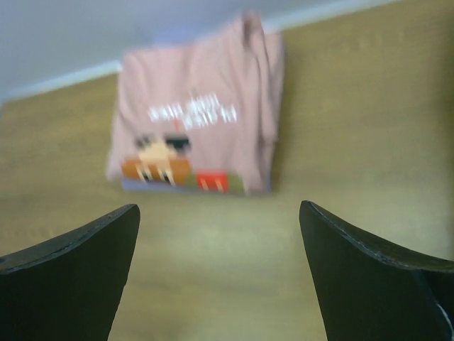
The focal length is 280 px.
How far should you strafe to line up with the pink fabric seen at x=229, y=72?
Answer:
Right: 8 millimeters.
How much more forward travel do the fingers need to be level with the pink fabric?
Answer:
237 millimeters.
